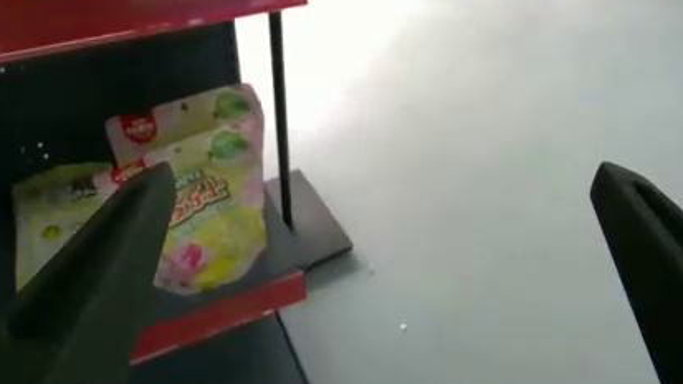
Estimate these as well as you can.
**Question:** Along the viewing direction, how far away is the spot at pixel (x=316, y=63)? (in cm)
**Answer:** About 197.3 centimetres.

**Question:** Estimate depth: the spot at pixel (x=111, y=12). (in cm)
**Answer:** About 34.7 centimetres.

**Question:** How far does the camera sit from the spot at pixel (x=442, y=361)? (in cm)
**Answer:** About 124.0 centimetres.

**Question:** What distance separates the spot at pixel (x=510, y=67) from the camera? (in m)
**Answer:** About 2.044 metres.

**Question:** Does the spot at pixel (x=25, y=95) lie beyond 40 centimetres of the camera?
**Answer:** Yes.

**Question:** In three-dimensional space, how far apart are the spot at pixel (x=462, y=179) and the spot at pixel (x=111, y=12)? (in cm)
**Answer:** About 139.1 centimetres.

